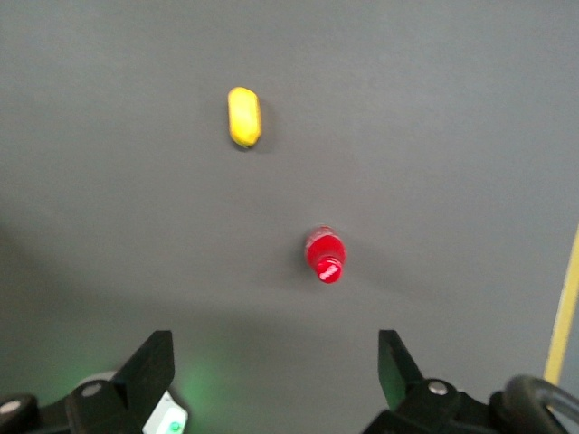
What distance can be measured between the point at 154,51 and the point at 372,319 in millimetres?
542

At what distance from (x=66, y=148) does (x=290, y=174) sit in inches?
14.12

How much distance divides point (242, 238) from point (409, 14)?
1.382 feet

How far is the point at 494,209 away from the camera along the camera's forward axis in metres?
0.540

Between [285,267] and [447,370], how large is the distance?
1.046ft

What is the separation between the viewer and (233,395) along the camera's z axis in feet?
1.927

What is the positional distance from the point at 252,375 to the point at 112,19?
1.988 ft

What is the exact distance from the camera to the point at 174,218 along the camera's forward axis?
0.556 m

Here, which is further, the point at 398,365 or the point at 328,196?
the point at 328,196

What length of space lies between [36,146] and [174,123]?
227mm

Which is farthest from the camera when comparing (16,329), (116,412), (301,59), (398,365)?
(16,329)

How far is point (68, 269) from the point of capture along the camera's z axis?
57.1 cm

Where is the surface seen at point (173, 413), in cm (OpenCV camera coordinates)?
(-19.9, 32.4, 57.0)

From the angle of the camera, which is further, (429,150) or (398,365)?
(429,150)

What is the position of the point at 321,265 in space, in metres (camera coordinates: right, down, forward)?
(0.029, 0.051, 0.368)

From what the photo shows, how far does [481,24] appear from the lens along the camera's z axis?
0.510 metres

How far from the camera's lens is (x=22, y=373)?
1.950 ft

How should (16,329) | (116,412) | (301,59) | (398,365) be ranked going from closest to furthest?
(116,412) < (398,365) < (301,59) < (16,329)

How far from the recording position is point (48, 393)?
0.597 metres

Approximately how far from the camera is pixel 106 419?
79 millimetres

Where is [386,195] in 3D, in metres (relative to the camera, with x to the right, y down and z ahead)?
(0.144, -0.034, 0.542)

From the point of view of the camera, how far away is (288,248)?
1.823 ft
